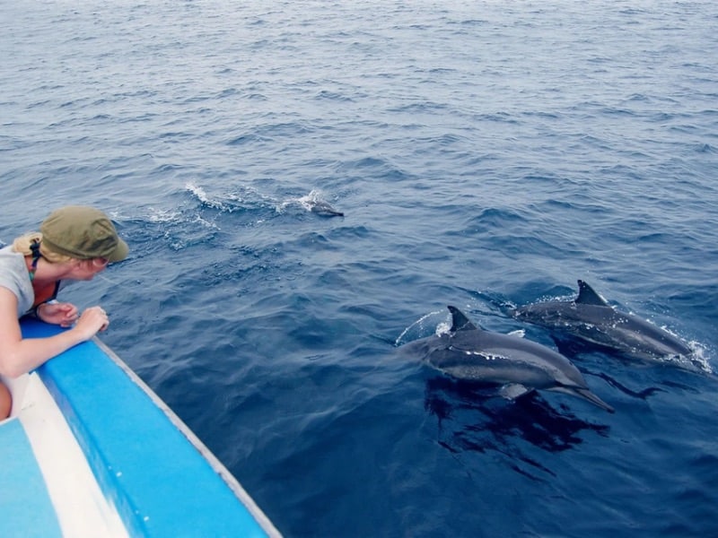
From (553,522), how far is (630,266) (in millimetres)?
7230

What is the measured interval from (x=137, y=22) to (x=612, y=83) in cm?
3648

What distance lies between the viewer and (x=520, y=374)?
761cm

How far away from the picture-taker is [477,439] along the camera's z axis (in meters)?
7.01

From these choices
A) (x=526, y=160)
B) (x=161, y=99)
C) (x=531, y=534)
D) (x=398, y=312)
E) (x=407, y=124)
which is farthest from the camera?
(x=161, y=99)

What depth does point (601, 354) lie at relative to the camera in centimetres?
881

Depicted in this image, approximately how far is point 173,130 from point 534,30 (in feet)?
88.2

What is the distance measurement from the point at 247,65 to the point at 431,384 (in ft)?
90.6

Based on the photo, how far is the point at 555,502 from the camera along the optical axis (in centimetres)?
613

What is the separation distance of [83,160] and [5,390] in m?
15.4

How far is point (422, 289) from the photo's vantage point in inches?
422

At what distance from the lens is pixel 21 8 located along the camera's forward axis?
200 feet

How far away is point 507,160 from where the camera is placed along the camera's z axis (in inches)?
711

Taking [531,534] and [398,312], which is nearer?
[531,534]

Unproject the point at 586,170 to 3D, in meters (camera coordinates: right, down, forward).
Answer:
(6.40, -2.76, 17.09)

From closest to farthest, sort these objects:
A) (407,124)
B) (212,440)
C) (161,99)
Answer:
(212,440) → (407,124) → (161,99)

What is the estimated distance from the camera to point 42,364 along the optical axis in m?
4.93

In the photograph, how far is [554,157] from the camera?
18.1 m

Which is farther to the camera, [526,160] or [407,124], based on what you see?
[407,124]

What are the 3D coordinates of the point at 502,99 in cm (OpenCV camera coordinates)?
(570, -673, 2420)

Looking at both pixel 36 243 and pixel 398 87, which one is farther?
pixel 398 87

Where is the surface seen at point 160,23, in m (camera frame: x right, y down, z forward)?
(-15.12, -18.67, 46.25)

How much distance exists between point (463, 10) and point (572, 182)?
1491 inches
